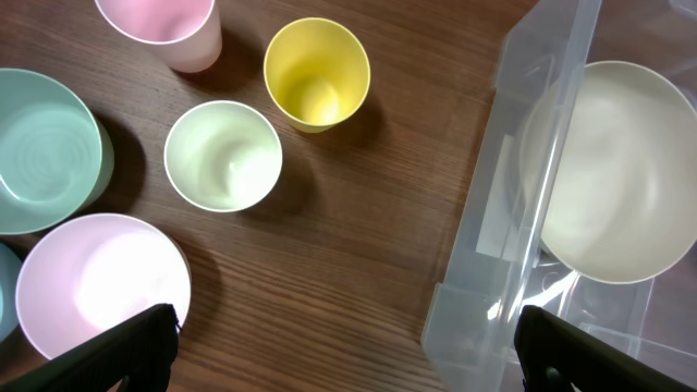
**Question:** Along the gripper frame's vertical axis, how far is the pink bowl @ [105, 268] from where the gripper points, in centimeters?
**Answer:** The up/down offset of the pink bowl @ [105, 268] from the tool axis, in the gripper's own frame, is 11.7 cm down.

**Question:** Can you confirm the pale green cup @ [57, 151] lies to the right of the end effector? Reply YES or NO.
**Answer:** NO

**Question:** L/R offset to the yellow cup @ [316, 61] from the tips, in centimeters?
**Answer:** 2.8 cm to the left or so.

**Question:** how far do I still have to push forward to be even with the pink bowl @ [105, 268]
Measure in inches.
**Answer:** Something like 6.8 in.

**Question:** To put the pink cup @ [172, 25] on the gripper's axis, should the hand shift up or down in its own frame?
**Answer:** For pointing at the pink cup @ [172, 25], the required vertical shift in the gripper's own frame is up.

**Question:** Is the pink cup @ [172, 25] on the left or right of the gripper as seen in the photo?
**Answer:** I'm going with left.

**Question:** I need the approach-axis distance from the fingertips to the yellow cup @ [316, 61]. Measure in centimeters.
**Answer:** 25.6 cm in the pointing direction.

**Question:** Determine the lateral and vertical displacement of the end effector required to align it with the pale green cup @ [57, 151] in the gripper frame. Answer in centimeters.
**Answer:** It's 25.0 cm to the left and 2.5 cm down.

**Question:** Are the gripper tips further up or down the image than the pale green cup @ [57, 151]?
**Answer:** The gripper tips are further down in the image.

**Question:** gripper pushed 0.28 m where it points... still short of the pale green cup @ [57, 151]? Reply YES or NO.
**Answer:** NO

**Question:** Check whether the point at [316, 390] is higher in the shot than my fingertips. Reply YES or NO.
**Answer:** NO.

